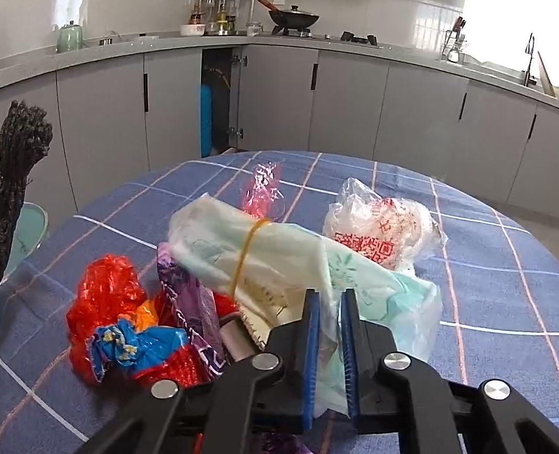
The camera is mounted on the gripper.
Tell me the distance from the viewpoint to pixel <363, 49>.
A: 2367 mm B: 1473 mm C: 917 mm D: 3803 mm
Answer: B
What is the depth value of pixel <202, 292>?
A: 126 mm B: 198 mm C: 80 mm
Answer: B
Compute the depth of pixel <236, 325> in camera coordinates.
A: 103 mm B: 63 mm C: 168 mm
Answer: C
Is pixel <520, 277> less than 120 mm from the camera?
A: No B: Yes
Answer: A
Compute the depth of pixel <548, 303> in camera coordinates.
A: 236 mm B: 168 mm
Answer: A
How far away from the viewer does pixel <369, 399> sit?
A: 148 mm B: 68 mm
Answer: B
